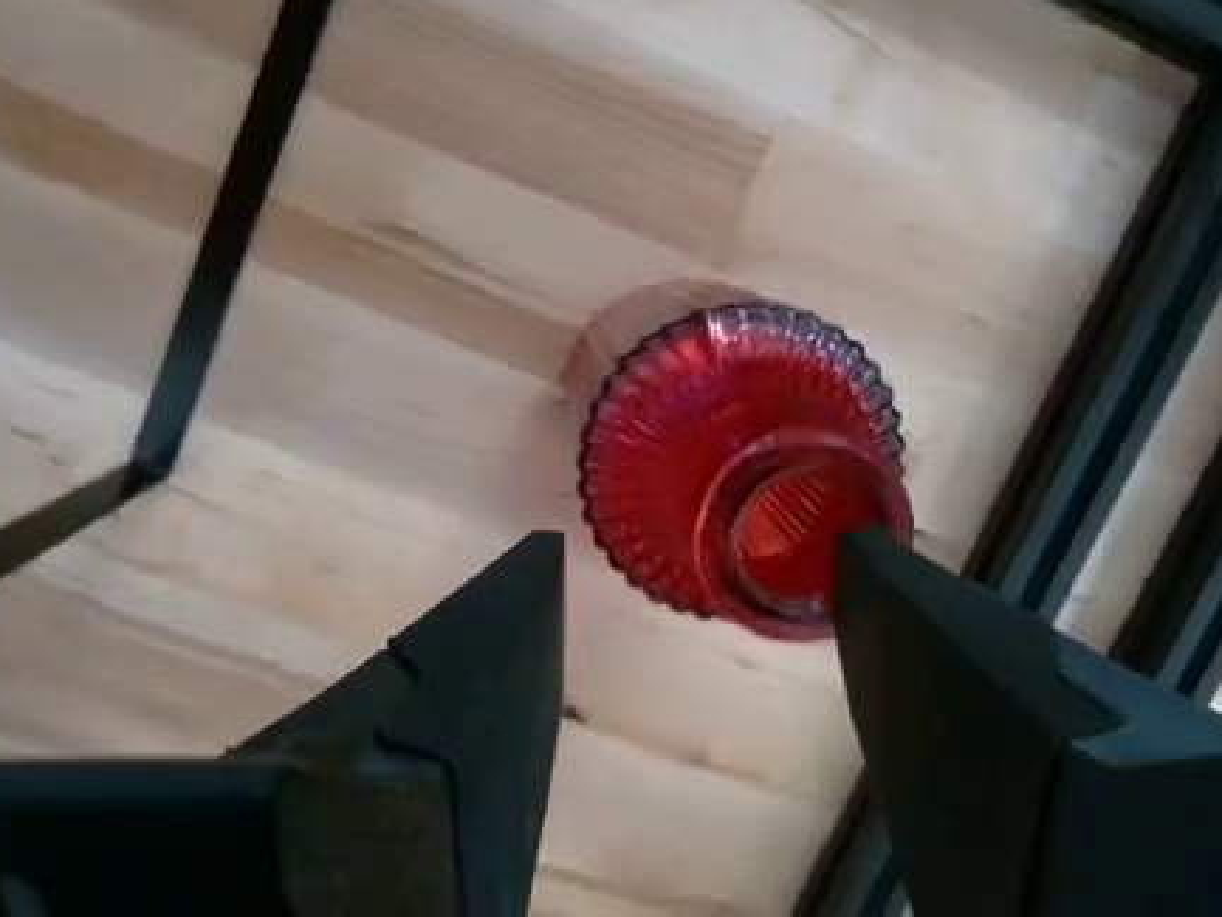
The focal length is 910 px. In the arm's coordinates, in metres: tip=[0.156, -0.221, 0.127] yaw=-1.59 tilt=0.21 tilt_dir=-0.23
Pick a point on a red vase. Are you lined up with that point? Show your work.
Red vase: pixel (746, 466)
Spot straight below the gripper: (686, 524)
Gap right in the picture: about 0.008 m
Gap up in the picture: about 0.008 m
Picture right, in the arm's axes = (cos(yaw), sin(yaw)) = (cos(-1.59), sin(-1.59)) = (-0.019, -1.000)
Picture up, in the arm's axes = (-sin(yaw), cos(yaw)) = (1.000, -0.019)
Move = gap right * picture right + gap up * picture up = 0.008 * (-0.019, -1.000) + 0.008 * (1.000, -0.019) = (0.008, -0.008) m
Goal = tip + move = (0.156, -0.221) + (0.008, -0.008) = (0.164, -0.229) m
Length of the move = sqrt(0.008^2 + (-0.008)^2) = 0.011 m
Lined up (within 0.02 m)? 0.011 < 0.02, so yes
